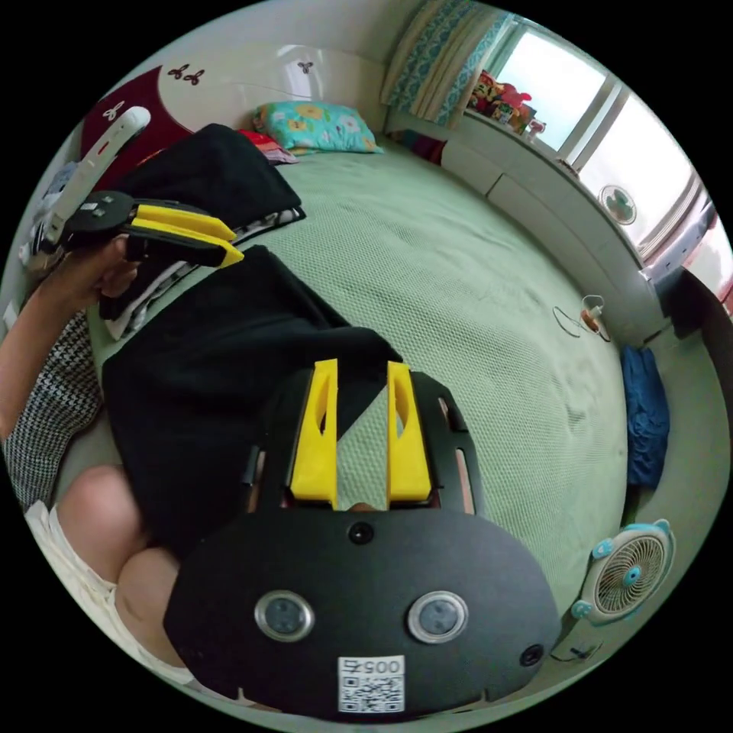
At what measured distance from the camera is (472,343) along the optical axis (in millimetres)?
335

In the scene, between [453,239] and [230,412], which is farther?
[453,239]

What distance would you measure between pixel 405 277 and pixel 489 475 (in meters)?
0.343

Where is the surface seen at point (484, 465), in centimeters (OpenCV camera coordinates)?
(15.8, 12.9, 25.0)

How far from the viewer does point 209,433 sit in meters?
0.187

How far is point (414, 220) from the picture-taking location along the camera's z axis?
461mm

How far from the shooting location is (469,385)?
0.297 meters

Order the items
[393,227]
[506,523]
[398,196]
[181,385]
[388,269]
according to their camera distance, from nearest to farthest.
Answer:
[181,385]
[506,523]
[388,269]
[393,227]
[398,196]

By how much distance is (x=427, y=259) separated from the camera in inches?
15.69

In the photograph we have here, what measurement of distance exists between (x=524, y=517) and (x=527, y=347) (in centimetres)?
33.3

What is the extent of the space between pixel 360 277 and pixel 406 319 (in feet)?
0.338

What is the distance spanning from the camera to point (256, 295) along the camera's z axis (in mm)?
248

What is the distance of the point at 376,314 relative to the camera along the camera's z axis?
30.7 cm

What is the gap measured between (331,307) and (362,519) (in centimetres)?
28.4

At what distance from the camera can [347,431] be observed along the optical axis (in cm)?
23.7

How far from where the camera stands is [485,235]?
0.592m

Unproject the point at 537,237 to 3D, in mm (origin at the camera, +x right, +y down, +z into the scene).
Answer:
(962, -764, 837)

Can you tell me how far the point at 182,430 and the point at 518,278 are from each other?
33.00 inches

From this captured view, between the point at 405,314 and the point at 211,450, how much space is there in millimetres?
316

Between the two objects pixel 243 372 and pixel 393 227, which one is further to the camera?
pixel 393 227

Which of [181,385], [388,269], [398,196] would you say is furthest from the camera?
[398,196]

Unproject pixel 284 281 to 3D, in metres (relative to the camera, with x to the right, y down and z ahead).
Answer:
(-0.115, -0.122, 0.261)

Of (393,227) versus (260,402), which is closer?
(260,402)
